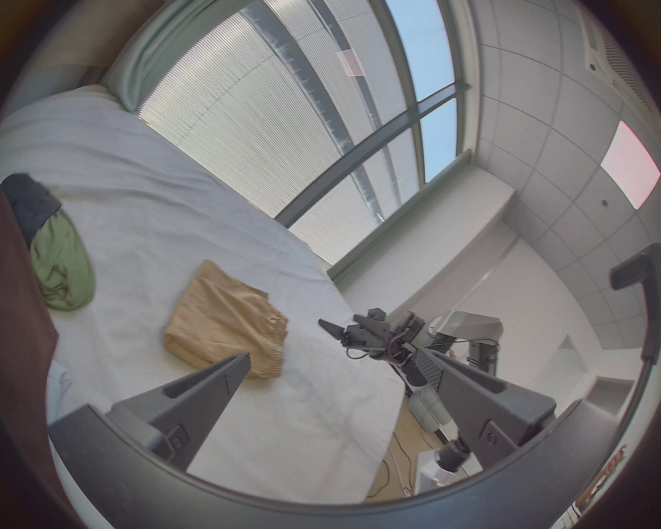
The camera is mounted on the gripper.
Is point 359,303 more in the foreground than point 317,294? No.
How far is point 346,306 from point 396,215 in m? Reply in plain English. The segment joining point 346,306 and point 396,215 has a length of 1.38 m.
In this picture, how far from the camera is point 265,397 in m? Reply in plain English. In this image, the depth of point 265,397 is roughly 0.28 m.
Say the depth of point 346,306. (Unit: m) Reply in plain English. The z-distance from the camera to point 346,306 is 1.29 m.
